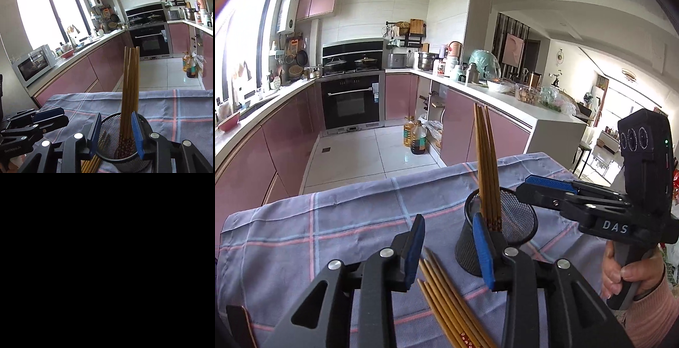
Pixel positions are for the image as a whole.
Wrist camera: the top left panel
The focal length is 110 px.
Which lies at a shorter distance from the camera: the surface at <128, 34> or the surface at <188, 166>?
The nearer one is the surface at <188, 166>.

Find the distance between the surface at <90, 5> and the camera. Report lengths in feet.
Maybe 6.4 ft.

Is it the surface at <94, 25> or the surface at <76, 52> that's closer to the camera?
Closer: the surface at <76, 52>

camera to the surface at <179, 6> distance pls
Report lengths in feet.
5.1 ft, roughly.

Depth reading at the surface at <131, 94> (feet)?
That's 0.5 ft.

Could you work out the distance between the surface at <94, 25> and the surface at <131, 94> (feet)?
roughly 7.8 ft

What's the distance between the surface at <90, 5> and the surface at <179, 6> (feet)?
Estimated: 6.5 ft.

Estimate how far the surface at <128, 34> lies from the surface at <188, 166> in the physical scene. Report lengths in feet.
Estimated: 7.9 ft.

